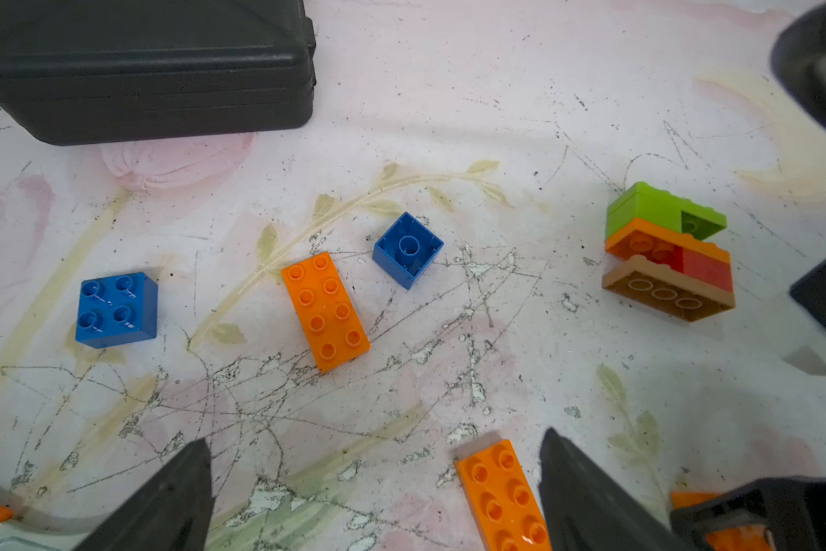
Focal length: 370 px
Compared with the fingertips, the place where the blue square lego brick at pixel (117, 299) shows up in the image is higher.
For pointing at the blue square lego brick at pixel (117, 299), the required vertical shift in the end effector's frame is down.
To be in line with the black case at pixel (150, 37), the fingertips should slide 0.13 m to the left.
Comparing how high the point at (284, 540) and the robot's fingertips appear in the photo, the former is lower.
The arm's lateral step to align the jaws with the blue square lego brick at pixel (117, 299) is 0.14 m to the left.
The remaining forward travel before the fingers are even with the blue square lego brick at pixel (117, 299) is 0.10 m.
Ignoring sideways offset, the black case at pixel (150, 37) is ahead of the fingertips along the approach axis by 0.18 m.
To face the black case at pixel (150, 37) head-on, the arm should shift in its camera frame up.
